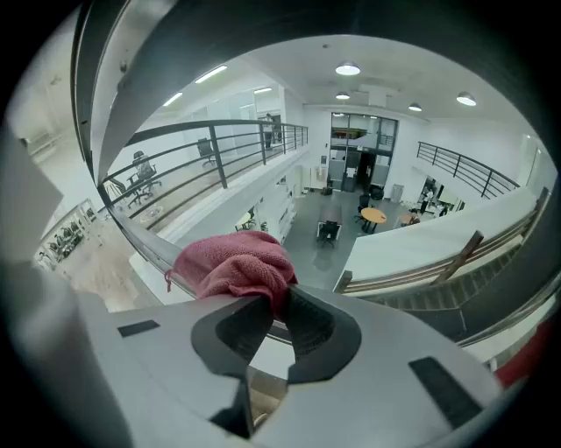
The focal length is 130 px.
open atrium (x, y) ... (x=350, y=220)
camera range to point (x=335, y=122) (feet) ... 18.8
